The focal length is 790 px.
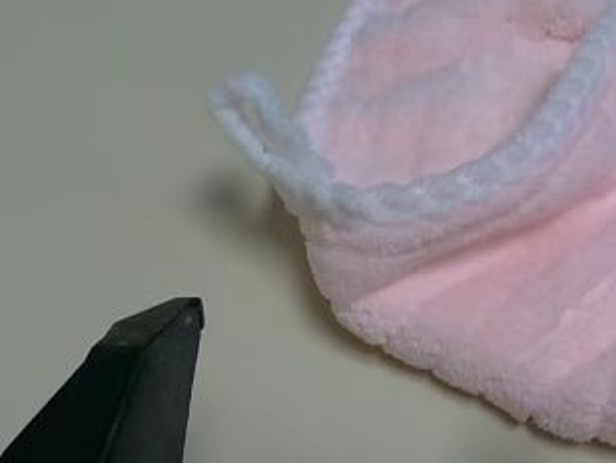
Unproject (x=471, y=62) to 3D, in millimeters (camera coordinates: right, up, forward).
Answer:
(52, 53, 249)

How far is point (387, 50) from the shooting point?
0.837 ft

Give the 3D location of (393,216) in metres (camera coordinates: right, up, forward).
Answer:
(0.021, 0.003, 0.191)

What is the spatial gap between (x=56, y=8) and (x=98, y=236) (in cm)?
11.3

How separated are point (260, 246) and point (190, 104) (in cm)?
6.5

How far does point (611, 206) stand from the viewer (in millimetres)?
215

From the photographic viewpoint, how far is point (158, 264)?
214 millimetres

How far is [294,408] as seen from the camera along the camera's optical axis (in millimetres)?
181

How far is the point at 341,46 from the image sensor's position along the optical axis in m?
0.256

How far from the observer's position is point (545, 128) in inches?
8.24

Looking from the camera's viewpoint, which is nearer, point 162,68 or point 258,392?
point 258,392

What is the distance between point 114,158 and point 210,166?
30 millimetres

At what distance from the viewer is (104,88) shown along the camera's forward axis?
262mm

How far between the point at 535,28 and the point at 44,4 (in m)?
0.175

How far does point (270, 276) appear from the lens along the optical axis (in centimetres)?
20.9

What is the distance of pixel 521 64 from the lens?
0.816ft

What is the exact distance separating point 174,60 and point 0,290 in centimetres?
10.1

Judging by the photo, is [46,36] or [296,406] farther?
[46,36]

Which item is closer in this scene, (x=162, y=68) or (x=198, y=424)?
(x=198, y=424)

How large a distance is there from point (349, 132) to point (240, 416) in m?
0.091

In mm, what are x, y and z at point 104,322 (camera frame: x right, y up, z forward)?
(-51, -23, 202)
